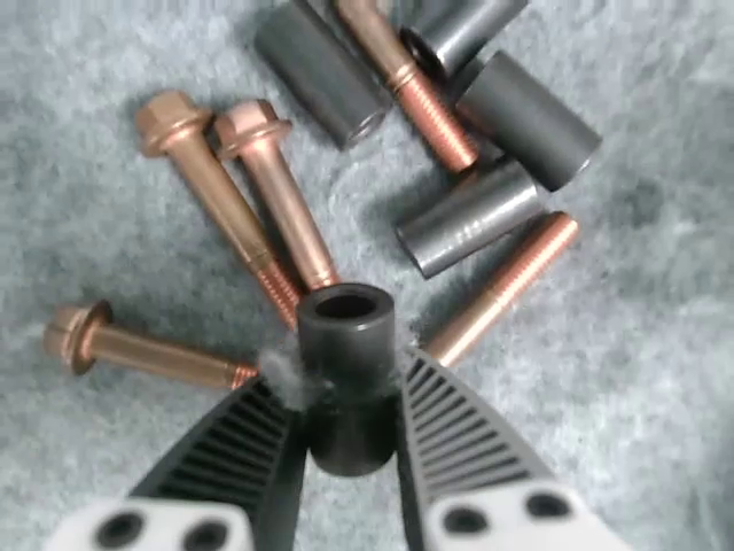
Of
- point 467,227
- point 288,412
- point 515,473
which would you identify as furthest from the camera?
point 467,227

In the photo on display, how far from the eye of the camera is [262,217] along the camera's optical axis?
0.463 feet

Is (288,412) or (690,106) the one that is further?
(690,106)

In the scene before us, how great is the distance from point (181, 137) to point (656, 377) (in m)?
0.14

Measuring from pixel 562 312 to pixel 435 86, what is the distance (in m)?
0.07

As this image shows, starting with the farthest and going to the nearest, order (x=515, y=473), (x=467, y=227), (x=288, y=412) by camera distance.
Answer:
(x=467, y=227)
(x=288, y=412)
(x=515, y=473)

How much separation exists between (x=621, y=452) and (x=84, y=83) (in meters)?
0.18

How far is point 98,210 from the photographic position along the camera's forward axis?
144 mm

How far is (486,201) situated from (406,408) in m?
0.06

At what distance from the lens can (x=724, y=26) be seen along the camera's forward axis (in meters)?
0.13

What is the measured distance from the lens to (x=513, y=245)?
14.0 cm

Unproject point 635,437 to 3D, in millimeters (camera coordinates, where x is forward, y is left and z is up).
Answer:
(141, -74, -44)

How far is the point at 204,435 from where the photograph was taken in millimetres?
95

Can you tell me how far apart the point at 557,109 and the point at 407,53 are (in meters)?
0.04

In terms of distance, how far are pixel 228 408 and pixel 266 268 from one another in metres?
0.04

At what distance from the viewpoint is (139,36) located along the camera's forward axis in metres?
0.14

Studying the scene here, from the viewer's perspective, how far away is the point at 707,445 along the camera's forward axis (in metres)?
0.14

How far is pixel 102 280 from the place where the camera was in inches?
5.70

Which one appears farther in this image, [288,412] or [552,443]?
[552,443]

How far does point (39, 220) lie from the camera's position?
0.474 ft

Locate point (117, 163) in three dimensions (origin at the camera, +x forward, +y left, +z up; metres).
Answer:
(0.142, 0.068, 0.031)

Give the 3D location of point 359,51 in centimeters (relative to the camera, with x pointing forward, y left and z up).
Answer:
(13.4, 0.2, 5.8)
